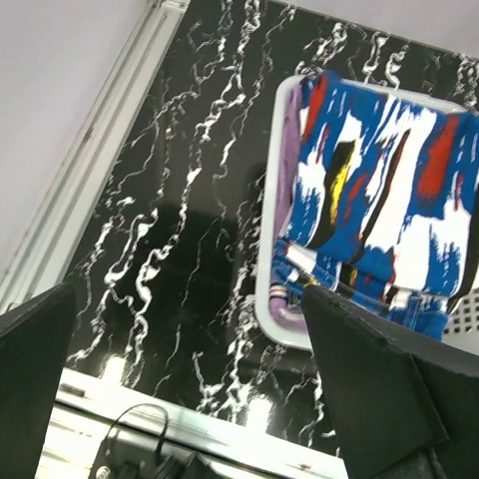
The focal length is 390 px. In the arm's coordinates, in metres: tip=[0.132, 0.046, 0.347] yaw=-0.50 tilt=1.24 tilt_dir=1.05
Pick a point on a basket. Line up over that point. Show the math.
Basket: at (266, 289)
Spot straight below the gripper: (176, 361)
Gap right in the picture ≈ 0.090 m
Gap up in the picture ≈ 0.065 m
Picture right, in the arm's axes = (cos(yaw), sin(yaw)) = (cos(-0.50), sin(-0.50)) = (0.878, -0.479)
Picture up, in the arm's axes = (-sin(yaw), cos(yaw)) = (0.479, 0.878)
Move = gap right * picture right + gap up * picture up = 0.090 * (0.878, -0.479) + 0.065 * (0.479, 0.878) = (0.110, 0.014) m
New position = tip + move = (0.132, 0.046) + (0.110, 0.014) = (0.242, 0.060) m
Length of the move = sqrt(0.110^2 + 0.014^2) = 0.111 m
Lined up to begin with (within 0.02 m)? 0.111 >= 0.02, so no
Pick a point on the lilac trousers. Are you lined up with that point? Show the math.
Lilac trousers: at (288, 150)
Spot straight below the gripper: (176, 361)
Gap right in the picture ≈ 0.132 m
Gap up in the picture ≈ 0.248 m
Picture right, in the arm's axes = (cos(yaw), sin(yaw)) = (cos(-0.50), sin(-0.50)) = (0.878, -0.479)
Picture up, in the arm's axes = (-sin(yaw), cos(yaw)) = (0.479, 0.878)
Move = gap right * picture right + gap up * picture up = 0.132 * (0.878, -0.479) + 0.248 * (0.479, 0.878) = (0.235, 0.155) m
New position = tip + move = (0.132, 0.046) + (0.235, 0.155) = (0.367, 0.201) m
Length of the move = sqrt(0.235^2 + 0.155^2) = 0.282 m
Lined up (within 0.02 m)? 0.282 >= 0.02, so no
